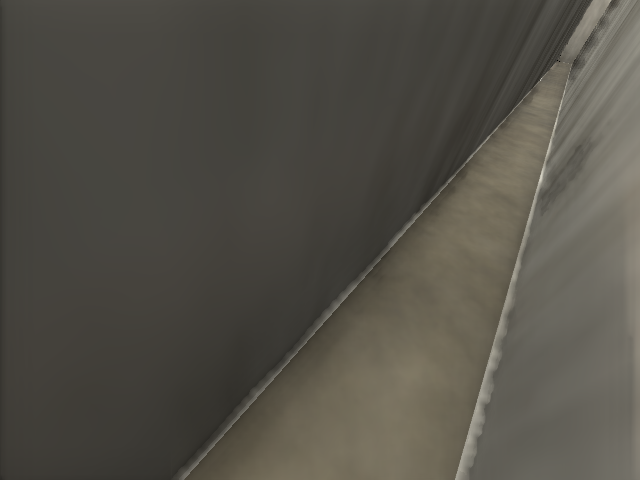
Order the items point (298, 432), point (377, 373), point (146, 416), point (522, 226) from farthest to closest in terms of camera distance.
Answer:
1. point (522, 226)
2. point (377, 373)
3. point (298, 432)
4. point (146, 416)

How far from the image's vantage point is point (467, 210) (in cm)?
37.4

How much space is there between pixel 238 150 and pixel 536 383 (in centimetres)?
17.3

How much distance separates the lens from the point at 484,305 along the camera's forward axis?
0.830 feet

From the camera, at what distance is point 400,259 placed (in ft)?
0.93

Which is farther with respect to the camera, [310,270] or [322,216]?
[310,270]

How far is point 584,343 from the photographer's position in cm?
12.3

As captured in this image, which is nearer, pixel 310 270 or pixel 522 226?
pixel 310 270

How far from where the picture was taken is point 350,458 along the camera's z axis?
0.513ft

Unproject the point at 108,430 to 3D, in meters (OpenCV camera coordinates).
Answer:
(-0.063, 0.056, 0.084)

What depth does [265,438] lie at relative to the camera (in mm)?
158

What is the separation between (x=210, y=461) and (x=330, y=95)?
18.1cm

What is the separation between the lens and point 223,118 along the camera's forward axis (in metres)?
0.07

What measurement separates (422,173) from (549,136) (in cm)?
65.4

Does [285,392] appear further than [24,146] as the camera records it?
Yes

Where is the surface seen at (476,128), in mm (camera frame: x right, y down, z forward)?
(228, -162, 413)

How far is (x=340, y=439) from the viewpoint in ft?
0.53

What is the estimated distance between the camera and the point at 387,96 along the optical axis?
12.7 centimetres

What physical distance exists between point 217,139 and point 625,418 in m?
0.14

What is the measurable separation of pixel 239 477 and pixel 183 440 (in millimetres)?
40

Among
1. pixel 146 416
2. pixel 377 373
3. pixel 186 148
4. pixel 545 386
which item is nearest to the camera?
pixel 186 148

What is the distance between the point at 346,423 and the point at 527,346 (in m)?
0.12

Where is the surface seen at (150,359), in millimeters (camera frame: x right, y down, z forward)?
(-50, 35, 84)
